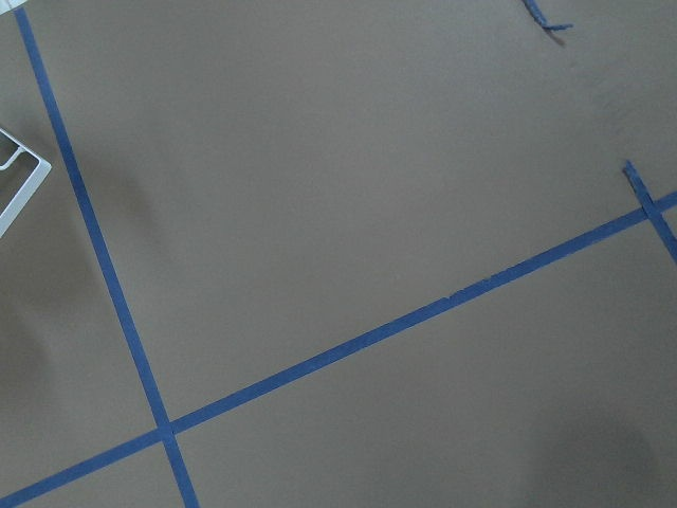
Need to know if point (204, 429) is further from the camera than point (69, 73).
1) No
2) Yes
1
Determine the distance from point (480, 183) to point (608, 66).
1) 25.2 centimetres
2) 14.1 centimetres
2
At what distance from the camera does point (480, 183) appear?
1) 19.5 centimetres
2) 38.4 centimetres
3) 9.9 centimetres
2
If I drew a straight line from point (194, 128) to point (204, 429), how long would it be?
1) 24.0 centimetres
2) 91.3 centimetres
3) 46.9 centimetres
1
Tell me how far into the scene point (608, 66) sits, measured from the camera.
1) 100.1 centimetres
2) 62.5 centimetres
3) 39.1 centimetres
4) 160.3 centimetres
3
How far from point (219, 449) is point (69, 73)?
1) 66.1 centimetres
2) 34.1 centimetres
2
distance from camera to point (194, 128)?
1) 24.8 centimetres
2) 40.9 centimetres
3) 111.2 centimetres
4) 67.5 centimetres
2
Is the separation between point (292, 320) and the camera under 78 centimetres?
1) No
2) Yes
2
